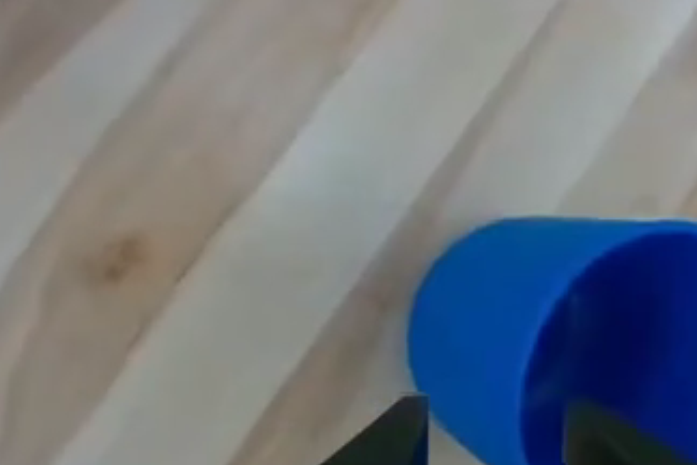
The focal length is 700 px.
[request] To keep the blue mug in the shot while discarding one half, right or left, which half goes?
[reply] Left.
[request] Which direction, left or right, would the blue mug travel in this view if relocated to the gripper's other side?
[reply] Left.
